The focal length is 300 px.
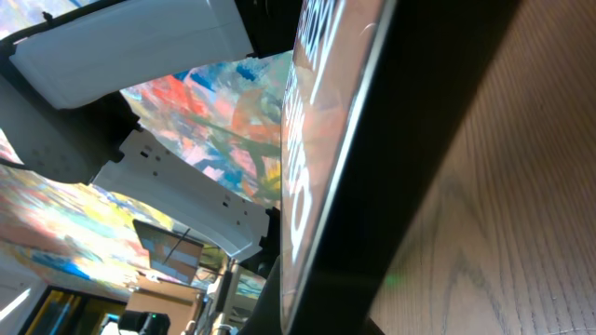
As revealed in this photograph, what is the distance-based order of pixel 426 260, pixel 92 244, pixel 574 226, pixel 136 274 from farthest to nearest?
pixel 136 274, pixel 92 244, pixel 426 260, pixel 574 226

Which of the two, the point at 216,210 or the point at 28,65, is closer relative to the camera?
the point at 28,65

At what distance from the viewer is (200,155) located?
4.125 ft

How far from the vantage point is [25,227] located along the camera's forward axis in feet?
8.384

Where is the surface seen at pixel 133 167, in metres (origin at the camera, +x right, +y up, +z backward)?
(-0.159, -0.002, -0.297)

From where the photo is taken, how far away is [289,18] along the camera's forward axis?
0.180 m

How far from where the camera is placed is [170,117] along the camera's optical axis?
1.101m

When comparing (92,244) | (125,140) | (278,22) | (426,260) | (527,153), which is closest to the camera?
(278,22)

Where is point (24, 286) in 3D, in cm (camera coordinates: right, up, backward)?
(-349.3, -155.4, -386.9)

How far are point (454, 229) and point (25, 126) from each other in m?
0.387

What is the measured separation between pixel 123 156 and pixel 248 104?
0.725 m

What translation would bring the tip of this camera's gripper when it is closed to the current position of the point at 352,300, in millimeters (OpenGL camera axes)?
(11, 10, 40)

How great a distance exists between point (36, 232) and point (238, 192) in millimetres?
2332

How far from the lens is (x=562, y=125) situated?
0.762 feet

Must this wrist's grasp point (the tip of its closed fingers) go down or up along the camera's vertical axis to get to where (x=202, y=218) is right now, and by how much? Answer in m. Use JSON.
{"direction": "down", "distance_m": 0.024}

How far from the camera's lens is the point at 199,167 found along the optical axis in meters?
1.322

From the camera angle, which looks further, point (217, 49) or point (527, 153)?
point (527, 153)

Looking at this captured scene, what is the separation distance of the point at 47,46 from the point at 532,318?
1.265ft

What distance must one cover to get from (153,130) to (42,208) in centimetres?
167.5

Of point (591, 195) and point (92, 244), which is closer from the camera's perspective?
point (591, 195)

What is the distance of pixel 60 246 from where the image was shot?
2.830 m

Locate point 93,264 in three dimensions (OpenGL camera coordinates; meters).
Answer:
(-2.116, -1.038, -3.141)

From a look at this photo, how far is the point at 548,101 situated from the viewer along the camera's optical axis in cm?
24.9

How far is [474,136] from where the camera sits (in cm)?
31.5

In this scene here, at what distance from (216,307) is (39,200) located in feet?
5.228

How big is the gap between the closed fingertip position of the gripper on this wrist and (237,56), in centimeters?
15.6

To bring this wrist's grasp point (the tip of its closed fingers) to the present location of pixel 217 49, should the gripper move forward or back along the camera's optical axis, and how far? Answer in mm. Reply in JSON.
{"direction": "forward", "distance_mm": 105}
